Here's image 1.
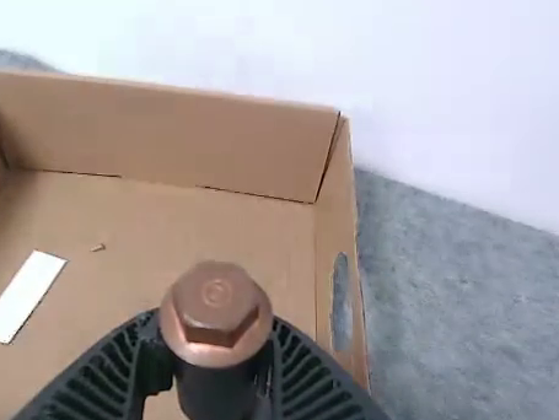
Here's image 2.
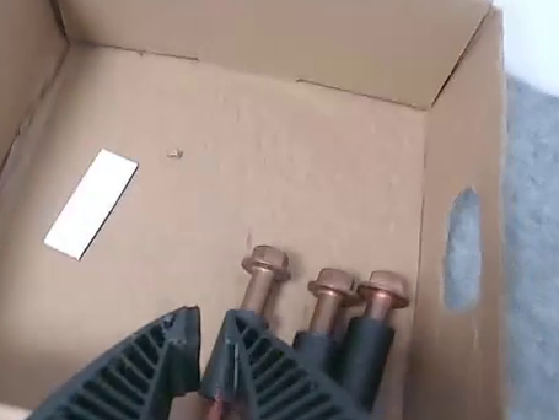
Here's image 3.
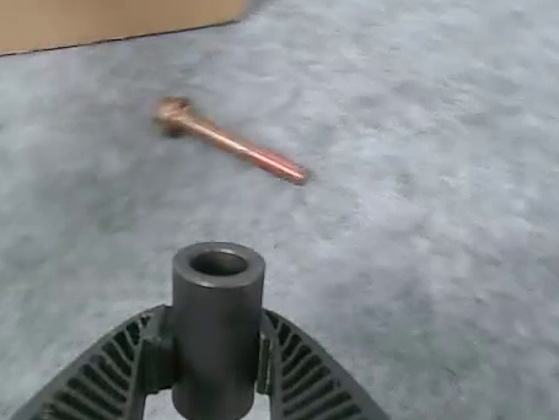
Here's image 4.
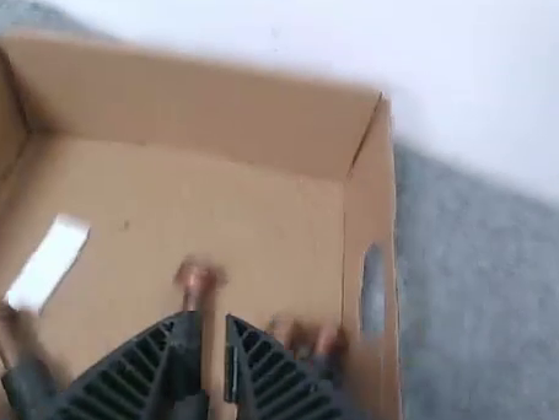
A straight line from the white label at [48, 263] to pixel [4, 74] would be 9.7 cm long.
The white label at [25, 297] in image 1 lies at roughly 26.2 cm from the camera.
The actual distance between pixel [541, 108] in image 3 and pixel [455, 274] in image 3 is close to 10.0 cm.
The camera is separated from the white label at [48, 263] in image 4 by 25.9 cm.
